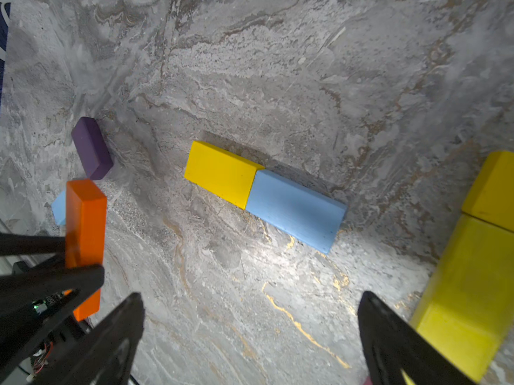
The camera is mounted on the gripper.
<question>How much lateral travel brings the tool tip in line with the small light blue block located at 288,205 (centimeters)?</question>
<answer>Right 2.1 cm</answer>
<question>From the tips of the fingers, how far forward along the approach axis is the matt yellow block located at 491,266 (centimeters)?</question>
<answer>1.6 cm</answer>
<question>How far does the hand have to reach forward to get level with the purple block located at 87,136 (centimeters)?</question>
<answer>18.1 cm</answer>
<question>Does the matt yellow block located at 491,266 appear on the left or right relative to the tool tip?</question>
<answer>Right</answer>
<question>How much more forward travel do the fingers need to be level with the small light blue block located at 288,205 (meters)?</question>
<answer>0.063 m</answer>
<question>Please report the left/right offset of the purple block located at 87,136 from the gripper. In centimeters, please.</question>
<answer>Left 18.2 cm</answer>
